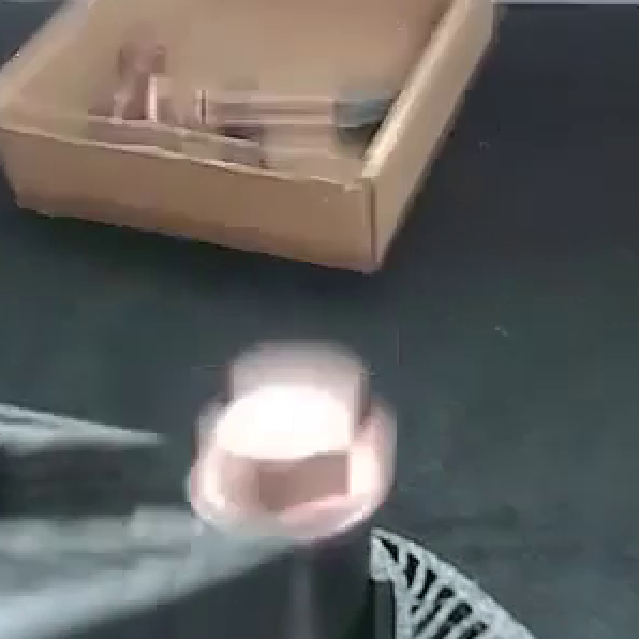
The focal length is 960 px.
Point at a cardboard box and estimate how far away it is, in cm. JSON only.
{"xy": [301, 7], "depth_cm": 44.6}
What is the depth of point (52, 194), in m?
0.375
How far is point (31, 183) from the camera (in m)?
0.375
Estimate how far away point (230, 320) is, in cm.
34.0
